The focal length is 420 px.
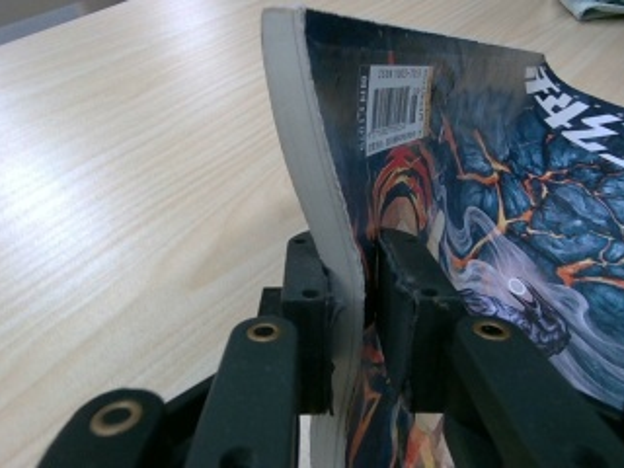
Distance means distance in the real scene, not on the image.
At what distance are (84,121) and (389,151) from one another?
0.829 feet

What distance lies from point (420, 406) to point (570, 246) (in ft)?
0.435

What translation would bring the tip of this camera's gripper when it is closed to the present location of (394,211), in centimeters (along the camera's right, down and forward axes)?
(1.3, -1.4, 1.0)

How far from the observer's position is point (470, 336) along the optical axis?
0.067m

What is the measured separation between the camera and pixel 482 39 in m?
0.327

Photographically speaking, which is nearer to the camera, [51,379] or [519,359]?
[519,359]

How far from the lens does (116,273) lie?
0.198 meters

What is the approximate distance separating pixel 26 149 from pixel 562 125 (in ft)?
1.066

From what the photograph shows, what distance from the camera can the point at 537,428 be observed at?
0.162 feet

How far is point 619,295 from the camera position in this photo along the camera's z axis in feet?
0.497

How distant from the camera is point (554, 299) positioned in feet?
0.498

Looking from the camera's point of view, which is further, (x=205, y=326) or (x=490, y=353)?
(x=205, y=326)

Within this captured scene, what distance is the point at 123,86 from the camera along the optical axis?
12.55 inches

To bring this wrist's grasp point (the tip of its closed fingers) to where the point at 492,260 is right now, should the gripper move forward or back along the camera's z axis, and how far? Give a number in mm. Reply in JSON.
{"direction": "forward", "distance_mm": 57}

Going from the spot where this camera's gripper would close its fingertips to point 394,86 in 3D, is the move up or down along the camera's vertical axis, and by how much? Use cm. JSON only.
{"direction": "up", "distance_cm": 4.7}

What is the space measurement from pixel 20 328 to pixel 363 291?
16.8 centimetres

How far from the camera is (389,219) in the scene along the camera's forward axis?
0.117m

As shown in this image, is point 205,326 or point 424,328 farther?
point 205,326

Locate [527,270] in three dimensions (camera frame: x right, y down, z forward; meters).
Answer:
(0.085, 0.014, 0.165)

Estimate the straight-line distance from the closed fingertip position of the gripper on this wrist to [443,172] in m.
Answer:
0.081

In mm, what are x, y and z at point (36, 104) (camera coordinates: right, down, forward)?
(-201, -95, 309)

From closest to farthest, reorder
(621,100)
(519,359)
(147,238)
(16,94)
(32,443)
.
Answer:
(519,359)
(32,443)
(147,238)
(621,100)
(16,94)

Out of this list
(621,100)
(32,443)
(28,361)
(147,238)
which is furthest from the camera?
(621,100)

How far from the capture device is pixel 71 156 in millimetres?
262

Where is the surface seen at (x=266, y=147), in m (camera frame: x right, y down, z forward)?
(-0.027, -0.052, 0.255)

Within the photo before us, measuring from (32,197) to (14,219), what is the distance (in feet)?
0.054

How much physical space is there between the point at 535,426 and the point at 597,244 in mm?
157
